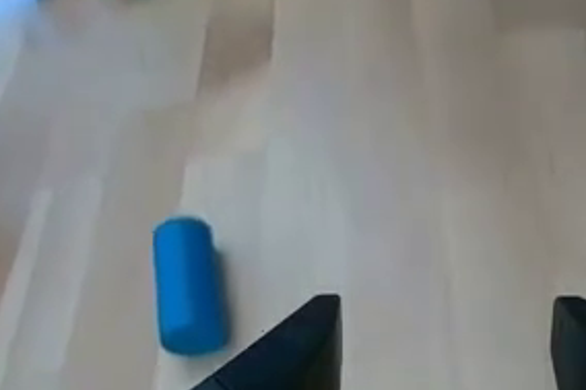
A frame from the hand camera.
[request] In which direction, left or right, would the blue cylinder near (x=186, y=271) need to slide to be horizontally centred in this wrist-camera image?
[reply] right
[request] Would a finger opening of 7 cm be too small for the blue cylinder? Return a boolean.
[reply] false
